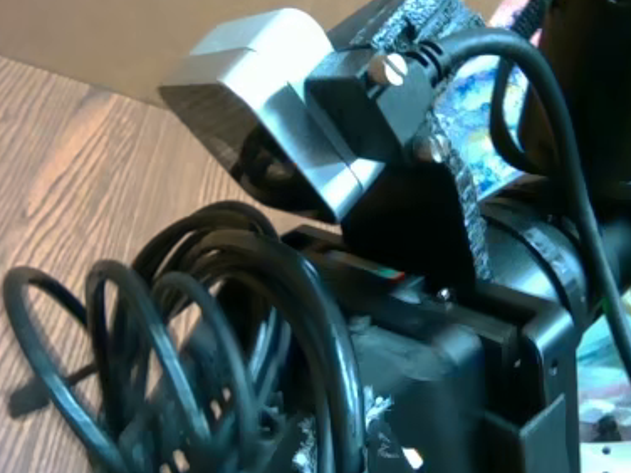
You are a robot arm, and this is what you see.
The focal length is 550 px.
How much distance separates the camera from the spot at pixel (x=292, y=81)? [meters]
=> 0.103
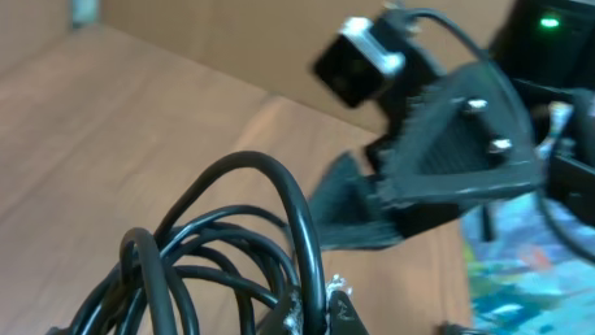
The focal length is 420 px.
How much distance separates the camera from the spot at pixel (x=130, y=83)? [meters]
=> 0.753
